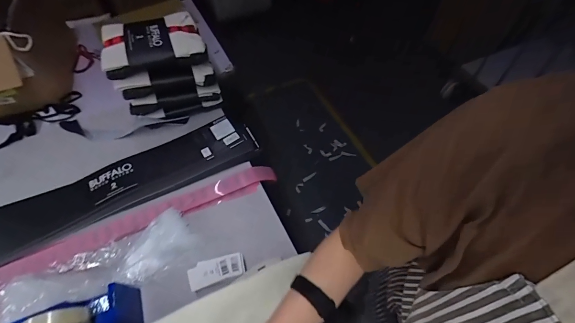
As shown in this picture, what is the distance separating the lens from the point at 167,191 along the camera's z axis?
758mm

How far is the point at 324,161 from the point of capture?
182.6 cm

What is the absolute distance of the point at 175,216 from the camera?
688 millimetres

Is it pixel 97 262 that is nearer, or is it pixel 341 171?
pixel 97 262

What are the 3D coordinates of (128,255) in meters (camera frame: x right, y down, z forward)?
(-0.358, 0.212, 0.638)

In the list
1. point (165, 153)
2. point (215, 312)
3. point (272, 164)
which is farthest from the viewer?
point (272, 164)

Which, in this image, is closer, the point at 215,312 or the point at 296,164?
the point at 215,312

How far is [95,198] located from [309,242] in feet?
3.47

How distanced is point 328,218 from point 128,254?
112.5 cm

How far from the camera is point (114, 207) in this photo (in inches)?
28.44

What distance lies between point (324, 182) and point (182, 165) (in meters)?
1.08

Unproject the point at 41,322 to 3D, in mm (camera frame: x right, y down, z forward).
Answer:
(-421, 276, 486)

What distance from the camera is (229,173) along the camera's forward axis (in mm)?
805

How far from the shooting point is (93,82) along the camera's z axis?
43.31 inches

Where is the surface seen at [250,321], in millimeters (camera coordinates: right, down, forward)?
(-59, 256, 454)

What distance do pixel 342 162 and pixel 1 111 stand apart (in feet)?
5.21

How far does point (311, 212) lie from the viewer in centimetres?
159.3

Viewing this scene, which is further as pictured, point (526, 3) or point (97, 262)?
point (97, 262)

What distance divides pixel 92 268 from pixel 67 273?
4.8cm

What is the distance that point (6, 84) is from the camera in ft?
2.65

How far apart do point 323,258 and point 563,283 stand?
0.874ft

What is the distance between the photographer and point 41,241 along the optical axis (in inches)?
27.38

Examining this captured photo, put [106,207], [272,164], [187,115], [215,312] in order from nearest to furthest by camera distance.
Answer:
1. [215,312]
2. [106,207]
3. [187,115]
4. [272,164]
